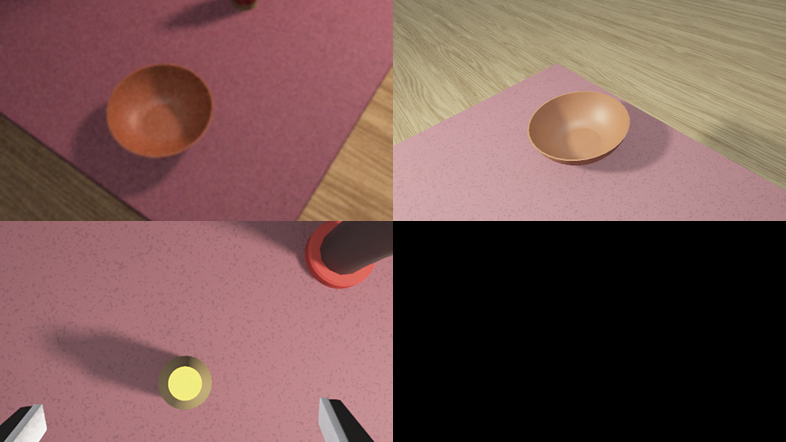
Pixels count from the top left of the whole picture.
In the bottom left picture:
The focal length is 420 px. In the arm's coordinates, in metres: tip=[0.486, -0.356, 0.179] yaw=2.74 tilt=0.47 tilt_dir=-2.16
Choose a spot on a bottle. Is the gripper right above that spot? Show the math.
Bottle: pixel (184, 382)
Spot straight below the gripper: (184, 384)
Gap right in the image ≈ 0.001 m
Gap up in the image ≈ 0.001 m
Image right, in the arm's axes = (cos(yaw), sin(yaw)) = (cos(2.74), sin(2.74)) = (-0.920, 0.391)
Image up, in the arm's axes = (-sin(yaw), cos(yaw)) = (-0.391, -0.920)
Move = gap right × image right + gap up × image up = 0.001 × (-0.920, 0.391) + 0.001 × (-0.391, -0.920) = (-0.001, -0.001) m
Goal = tip + move = (0.486, -0.356) + (-0.001, -0.001) = (0.485, -0.357) m
Distance to move = √((-0.001)² + (-0.001)²) = 0.001 m
Lined up (within 0.02 m)? 0.001 < 0.02, so yes
